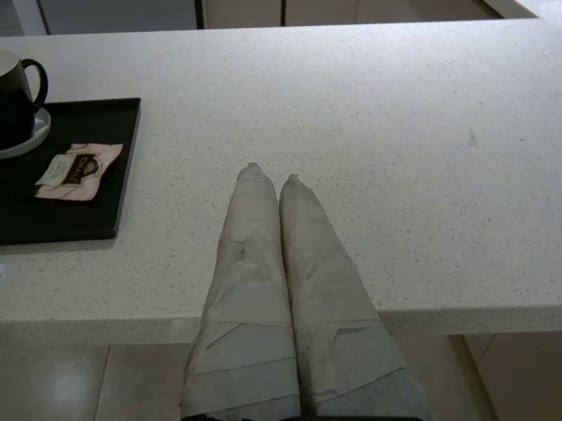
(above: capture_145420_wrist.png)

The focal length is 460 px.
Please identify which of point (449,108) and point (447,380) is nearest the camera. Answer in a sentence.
For point (449,108) versus point (447,380), closer to the camera is point (449,108).

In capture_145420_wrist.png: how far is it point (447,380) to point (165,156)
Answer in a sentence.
Going straight from point (447,380) to point (165,156) covers 101.2 cm.

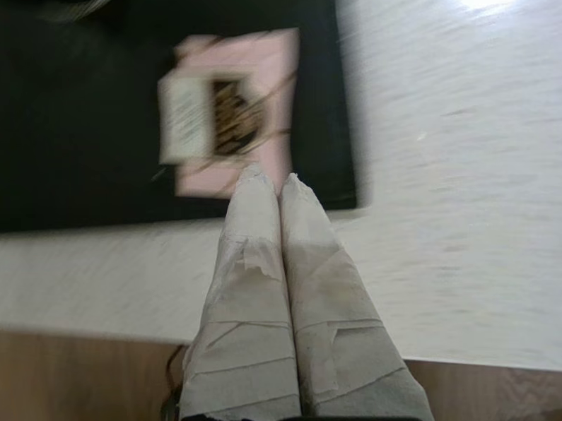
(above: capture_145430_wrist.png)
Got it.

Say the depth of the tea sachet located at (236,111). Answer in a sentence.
In camera coordinates, the tea sachet located at (236,111) has a depth of 26.5 cm.

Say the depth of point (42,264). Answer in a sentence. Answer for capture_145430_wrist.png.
Relative to the camera, point (42,264) sits at a depth of 31.3 cm.

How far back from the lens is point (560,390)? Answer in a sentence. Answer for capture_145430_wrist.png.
The distance from the camera to point (560,390) is 88.0 cm.

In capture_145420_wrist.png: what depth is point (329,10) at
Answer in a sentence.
The distance between the camera and point (329,10) comes out to 191.5 cm.

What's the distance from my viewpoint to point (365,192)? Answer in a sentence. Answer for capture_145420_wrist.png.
Point (365,192) lies at roughly 47.3 cm from the camera.

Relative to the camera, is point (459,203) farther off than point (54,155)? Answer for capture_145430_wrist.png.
No.

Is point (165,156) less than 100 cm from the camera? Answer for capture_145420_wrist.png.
Yes.

